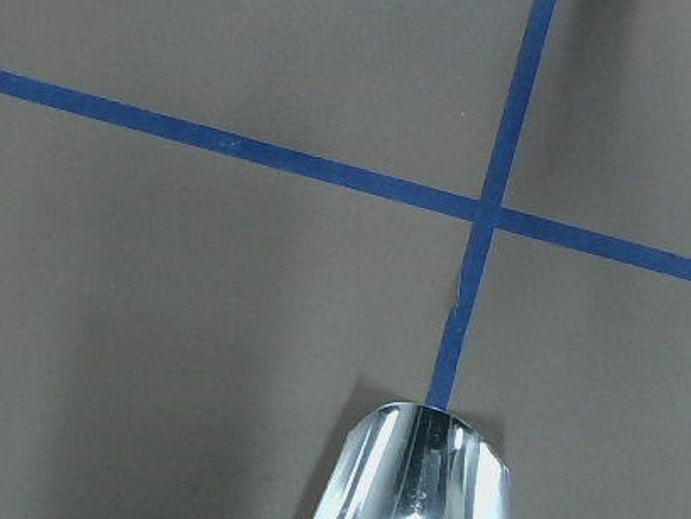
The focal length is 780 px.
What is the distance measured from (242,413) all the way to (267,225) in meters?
0.083

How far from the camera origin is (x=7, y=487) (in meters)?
0.348

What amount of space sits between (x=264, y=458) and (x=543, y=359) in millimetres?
130

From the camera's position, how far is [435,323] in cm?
34.9

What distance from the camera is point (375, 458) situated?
13.20 inches

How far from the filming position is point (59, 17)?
1.128 ft

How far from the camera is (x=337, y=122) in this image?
1.137 ft

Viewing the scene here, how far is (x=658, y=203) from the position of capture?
350mm

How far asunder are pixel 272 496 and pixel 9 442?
0.383ft

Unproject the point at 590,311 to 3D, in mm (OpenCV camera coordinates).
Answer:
(109, 23, 350)

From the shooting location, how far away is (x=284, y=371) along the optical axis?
1.145 feet

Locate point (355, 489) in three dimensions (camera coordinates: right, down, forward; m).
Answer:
(0.004, 0.095, 0.333)

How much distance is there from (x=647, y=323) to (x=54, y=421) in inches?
10.44

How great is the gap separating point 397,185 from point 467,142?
0.037m

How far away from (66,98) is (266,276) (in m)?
0.119

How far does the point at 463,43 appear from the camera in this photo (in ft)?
1.137

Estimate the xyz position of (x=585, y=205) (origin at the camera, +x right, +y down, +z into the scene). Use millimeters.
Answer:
(108, -24, 349)

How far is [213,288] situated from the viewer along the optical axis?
34.8 cm
